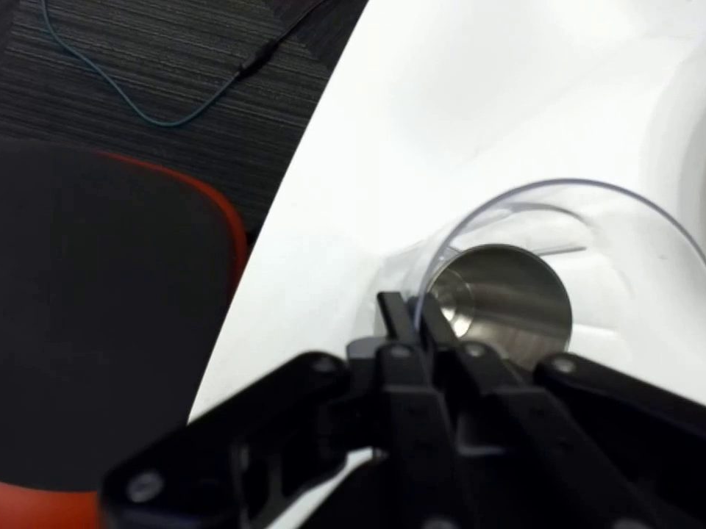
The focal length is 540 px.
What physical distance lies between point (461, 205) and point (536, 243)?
12.5cm

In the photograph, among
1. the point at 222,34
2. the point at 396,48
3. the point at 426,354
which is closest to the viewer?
the point at 426,354

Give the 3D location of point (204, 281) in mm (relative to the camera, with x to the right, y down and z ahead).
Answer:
(-178, 21, 629)

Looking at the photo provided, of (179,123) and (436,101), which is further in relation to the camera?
(179,123)

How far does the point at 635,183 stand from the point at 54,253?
0.608m

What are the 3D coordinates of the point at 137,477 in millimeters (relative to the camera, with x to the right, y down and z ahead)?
(-35, 34, 84)

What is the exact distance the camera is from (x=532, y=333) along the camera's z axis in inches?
8.71

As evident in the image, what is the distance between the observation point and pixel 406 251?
32.5 centimetres

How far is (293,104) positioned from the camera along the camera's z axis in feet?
3.558

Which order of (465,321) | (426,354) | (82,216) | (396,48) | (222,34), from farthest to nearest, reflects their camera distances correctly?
(222,34) > (82,216) > (396,48) > (465,321) > (426,354)

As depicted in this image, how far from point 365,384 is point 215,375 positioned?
0.226 metres

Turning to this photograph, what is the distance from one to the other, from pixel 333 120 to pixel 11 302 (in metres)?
0.531

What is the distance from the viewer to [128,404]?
0.641 meters

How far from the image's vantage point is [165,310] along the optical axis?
0.632 meters

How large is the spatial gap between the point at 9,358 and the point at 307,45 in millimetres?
788

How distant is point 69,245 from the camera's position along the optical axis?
0.631 m

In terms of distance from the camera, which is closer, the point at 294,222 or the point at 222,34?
the point at 294,222

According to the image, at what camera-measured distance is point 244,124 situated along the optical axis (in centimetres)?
108.1

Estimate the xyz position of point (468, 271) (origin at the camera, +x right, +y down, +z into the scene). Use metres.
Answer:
(0.047, 0.003, 0.228)

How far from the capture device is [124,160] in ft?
2.062

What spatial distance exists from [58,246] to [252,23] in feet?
2.164

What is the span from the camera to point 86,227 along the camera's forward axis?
629mm

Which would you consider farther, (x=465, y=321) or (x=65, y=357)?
(x=65, y=357)
